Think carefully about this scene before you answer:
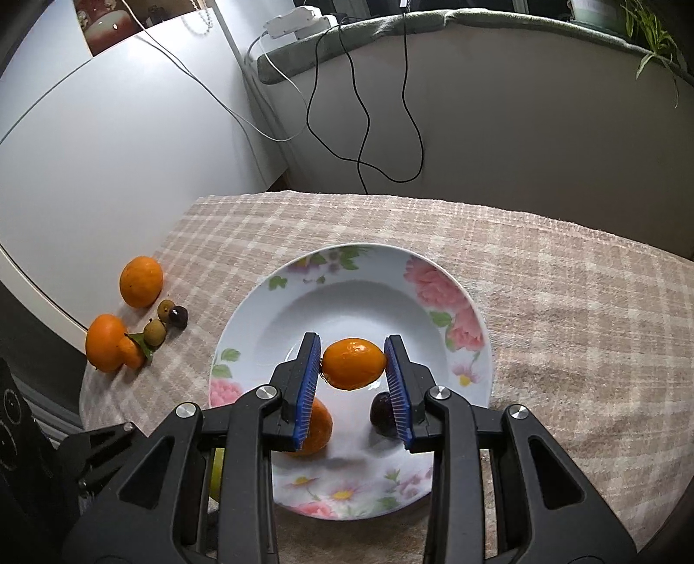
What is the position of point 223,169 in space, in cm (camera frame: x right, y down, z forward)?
(-27.4, -24.6, 50.9)

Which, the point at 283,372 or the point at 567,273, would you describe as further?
the point at 567,273

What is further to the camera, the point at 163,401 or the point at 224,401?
the point at 163,401

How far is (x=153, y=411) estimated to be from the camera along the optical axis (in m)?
0.19

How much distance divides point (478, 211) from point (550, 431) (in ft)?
0.64

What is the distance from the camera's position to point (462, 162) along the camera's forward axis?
457 millimetres

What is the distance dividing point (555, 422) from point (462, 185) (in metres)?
0.50

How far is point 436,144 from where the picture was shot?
451 millimetres

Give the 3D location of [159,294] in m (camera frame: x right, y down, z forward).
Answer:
(-0.255, 0.019, 0.300)

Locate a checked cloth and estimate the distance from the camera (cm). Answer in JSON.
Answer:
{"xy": [565, 304], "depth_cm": 14.6}

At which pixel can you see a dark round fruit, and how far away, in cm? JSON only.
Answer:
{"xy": [381, 413], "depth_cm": 12.8}

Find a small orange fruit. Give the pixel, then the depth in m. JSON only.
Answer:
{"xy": [354, 364], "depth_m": 0.113}

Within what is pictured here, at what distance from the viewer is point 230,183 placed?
53.6cm

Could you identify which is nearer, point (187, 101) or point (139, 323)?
point (139, 323)

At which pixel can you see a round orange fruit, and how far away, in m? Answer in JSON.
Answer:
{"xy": [319, 428], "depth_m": 0.126}

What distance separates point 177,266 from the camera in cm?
32.4

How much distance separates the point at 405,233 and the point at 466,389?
5.89 inches

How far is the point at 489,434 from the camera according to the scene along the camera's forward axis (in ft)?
0.21

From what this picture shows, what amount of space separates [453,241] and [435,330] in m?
0.09

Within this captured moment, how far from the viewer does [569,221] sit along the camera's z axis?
41.6 cm

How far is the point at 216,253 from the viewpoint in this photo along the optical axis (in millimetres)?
306
